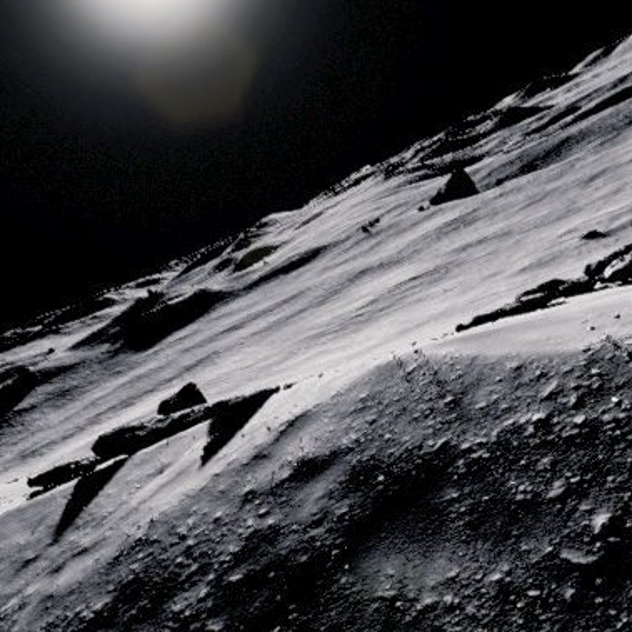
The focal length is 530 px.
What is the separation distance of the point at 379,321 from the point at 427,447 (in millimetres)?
41271

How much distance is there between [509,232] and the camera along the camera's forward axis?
59605 millimetres

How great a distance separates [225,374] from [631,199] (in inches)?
1592

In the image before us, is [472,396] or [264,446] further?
[264,446]

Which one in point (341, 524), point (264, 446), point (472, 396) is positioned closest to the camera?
point (341, 524)

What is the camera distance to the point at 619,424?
3.55 meters

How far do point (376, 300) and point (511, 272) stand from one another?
647 inches

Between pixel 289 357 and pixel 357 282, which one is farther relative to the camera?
pixel 357 282

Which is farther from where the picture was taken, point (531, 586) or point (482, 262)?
point (482, 262)

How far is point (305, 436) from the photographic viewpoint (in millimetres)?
5563

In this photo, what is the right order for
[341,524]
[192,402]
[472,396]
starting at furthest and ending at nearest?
1. [192,402]
2. [472,396]
3. [341,524]

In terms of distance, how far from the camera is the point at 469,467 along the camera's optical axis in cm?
392

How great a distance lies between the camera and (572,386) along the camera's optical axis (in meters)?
4.09

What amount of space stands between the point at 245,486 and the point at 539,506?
2982 millimetres

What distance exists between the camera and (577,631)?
2592 millimetres

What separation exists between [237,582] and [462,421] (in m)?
2.23

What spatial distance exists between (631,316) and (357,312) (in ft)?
162

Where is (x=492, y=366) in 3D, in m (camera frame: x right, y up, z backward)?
(1.57, -0.46, -4.85)

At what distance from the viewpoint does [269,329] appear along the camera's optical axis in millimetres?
71739

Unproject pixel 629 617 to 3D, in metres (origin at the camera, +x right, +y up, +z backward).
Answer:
(1.47, -1.42, -2.53)

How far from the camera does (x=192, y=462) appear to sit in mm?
7379

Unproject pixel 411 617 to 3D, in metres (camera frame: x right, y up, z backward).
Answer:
(0.56, -1.78, -3.11)

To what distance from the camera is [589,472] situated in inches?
132
